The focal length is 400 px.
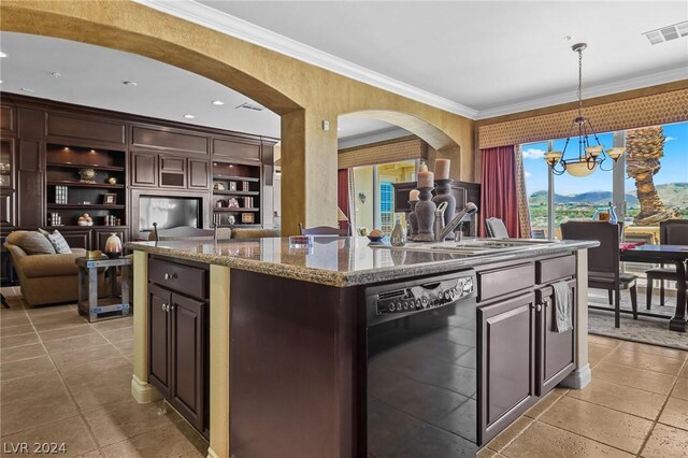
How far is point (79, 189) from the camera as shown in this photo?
6883 millimetres

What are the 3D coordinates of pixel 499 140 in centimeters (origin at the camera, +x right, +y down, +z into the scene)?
(251, -143, 643)

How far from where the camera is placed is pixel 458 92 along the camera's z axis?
18.8ft

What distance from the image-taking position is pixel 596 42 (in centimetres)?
410

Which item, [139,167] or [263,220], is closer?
[139,167]

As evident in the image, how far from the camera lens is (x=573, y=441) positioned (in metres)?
1.83

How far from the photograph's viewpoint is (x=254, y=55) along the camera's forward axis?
389 cm

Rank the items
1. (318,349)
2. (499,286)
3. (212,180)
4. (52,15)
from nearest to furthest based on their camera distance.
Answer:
(318,349) → (499,286) → (52,15) → (212,180)

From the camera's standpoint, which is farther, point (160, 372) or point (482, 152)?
point (482, 152)

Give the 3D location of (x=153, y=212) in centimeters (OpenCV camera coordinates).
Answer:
(-357, -31, 745)

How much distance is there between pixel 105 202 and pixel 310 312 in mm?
7175

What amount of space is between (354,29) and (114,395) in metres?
3.57

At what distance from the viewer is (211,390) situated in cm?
156

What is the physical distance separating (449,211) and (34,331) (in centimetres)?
381

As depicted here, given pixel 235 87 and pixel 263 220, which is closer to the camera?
pixel 235 87

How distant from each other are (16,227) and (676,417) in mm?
7701

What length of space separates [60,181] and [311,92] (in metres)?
4.80

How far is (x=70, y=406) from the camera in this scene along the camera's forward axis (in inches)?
85.5

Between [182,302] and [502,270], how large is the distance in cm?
140

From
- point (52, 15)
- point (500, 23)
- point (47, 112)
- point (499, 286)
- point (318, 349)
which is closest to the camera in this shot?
point (318, 349)

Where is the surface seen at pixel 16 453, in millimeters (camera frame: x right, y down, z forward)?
(-1431, 980, 1741)

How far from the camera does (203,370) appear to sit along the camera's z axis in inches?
63.6

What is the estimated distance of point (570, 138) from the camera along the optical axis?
19.1 ft
